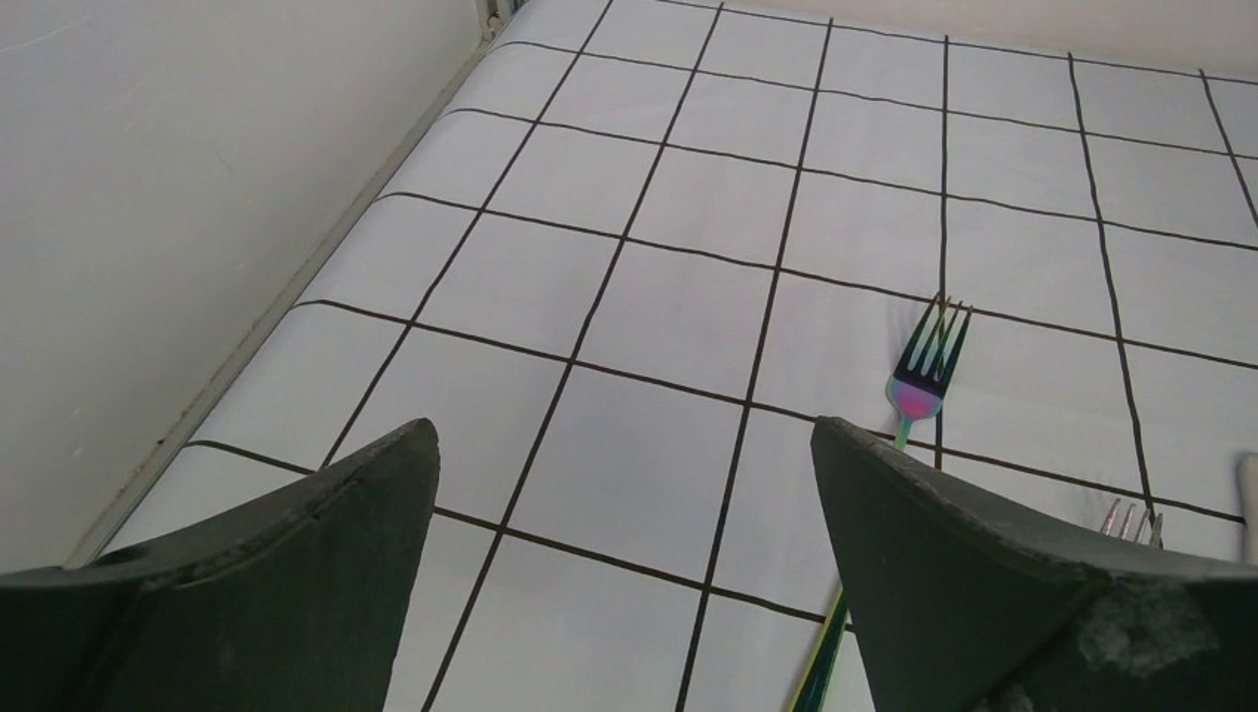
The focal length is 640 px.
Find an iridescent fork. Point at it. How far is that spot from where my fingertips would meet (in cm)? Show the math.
Where the fingertips would meet: at (625, 434), depth ~ 14.9 cm
Iridescent fork: at (932, 352), depth ~ 29.3 cm
Ahead = object depth - fingertip depth = 29.3 - 14.9 = 14.4 cm
Right of the fingertips ~ 14.0 cm
Down from the fingertips ~ -2.0 cm
Straight-line distance = sqrt(ahead**2 + right**2 + down**2) = sqrt(14.4**2 + 14.0**2 + (-2.0)**2) = 20.2 cm
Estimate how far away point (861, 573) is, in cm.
11.9
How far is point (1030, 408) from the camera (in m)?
0.278
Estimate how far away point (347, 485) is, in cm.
10.2
